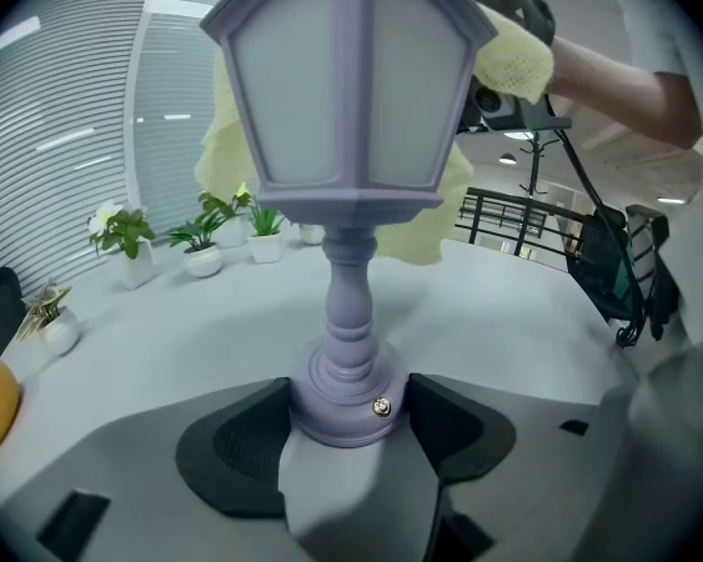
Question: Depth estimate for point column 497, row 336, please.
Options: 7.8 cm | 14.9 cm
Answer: 14.9 cm

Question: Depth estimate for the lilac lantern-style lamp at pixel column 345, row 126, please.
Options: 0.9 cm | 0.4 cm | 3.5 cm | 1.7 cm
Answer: 3.5 cm

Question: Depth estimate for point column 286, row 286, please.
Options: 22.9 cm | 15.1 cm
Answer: 22.9 cm

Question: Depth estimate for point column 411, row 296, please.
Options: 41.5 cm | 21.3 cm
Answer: 21.3 cm

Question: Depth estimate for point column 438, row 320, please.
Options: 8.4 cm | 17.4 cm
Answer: 17.4 cm

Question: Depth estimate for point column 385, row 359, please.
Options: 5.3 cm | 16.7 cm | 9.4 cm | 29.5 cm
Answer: 9.4 cm

